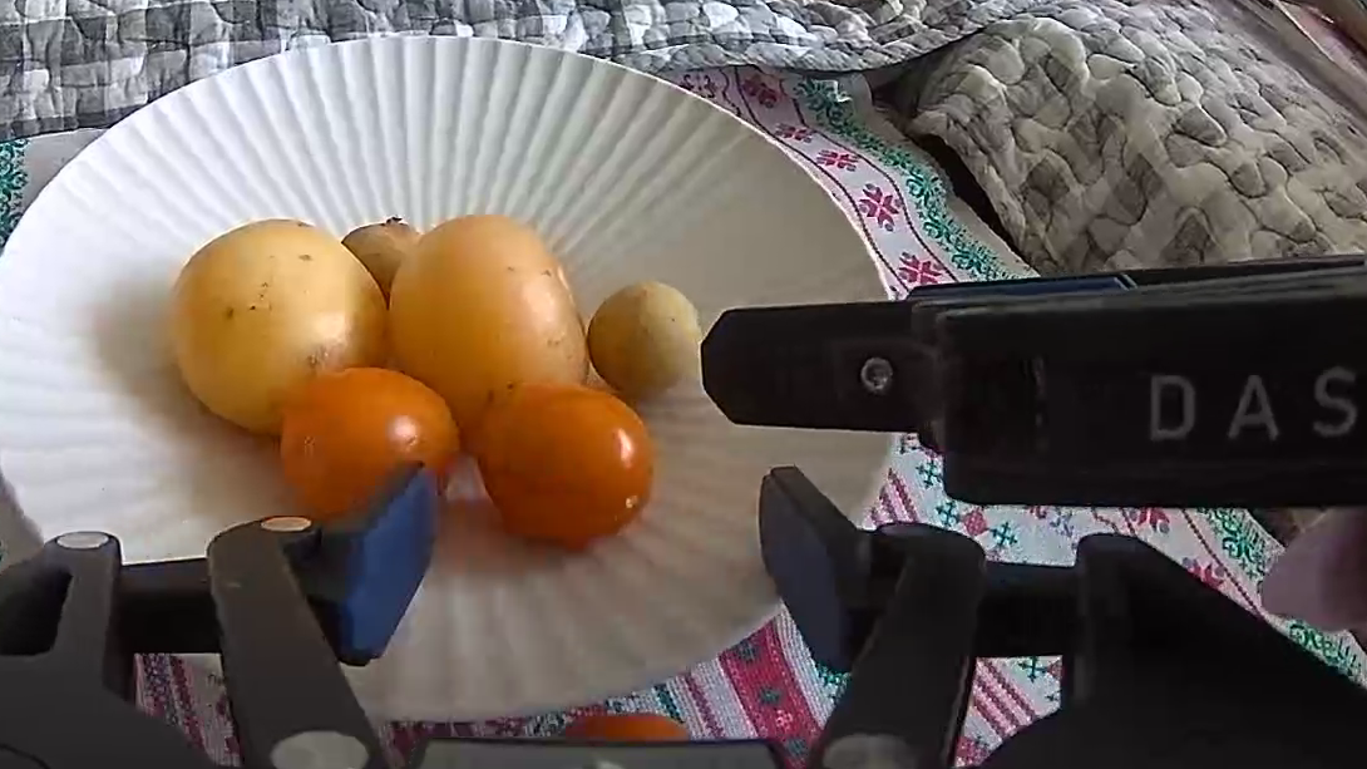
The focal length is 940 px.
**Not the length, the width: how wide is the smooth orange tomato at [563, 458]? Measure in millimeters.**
33 mm

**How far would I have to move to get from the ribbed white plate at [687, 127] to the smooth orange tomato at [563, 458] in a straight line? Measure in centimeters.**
13.2 cm

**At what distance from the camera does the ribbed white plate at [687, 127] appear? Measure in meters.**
0.271 m

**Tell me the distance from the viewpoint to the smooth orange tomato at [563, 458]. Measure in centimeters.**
16.8 cm

